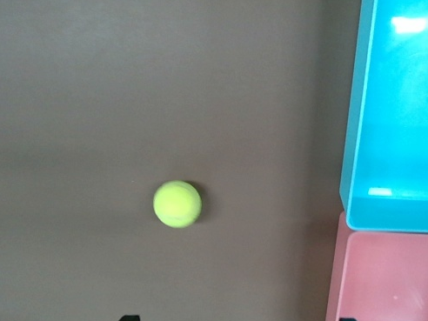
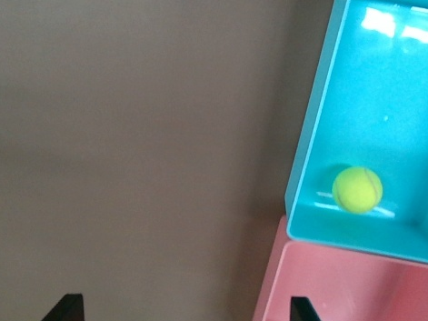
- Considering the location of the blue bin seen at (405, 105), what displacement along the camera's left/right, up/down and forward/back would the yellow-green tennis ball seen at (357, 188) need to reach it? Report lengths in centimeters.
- Right by 7.6 cm; up by 11.6 cm; forward by 1.6 cm
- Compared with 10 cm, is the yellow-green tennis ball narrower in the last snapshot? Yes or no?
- Yes
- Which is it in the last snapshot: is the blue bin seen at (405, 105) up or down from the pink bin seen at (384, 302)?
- Up
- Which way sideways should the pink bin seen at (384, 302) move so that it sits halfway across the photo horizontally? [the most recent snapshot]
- Left
